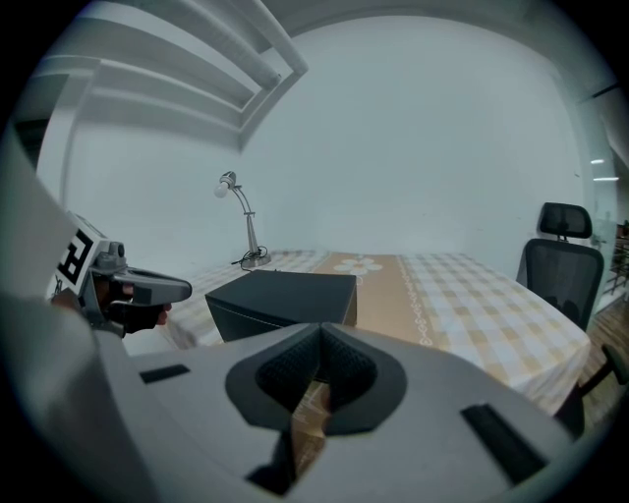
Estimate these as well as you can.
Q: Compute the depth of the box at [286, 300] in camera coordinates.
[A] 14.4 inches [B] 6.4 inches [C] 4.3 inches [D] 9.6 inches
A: B
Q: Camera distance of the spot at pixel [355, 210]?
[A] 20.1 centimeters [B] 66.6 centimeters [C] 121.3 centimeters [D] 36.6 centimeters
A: B
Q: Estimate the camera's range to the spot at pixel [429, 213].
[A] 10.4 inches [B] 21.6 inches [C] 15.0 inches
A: B
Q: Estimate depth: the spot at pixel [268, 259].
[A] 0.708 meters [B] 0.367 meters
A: A
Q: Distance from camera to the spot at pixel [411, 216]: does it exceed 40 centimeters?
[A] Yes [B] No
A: A
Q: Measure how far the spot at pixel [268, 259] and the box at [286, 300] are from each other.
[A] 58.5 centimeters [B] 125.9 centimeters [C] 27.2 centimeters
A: A
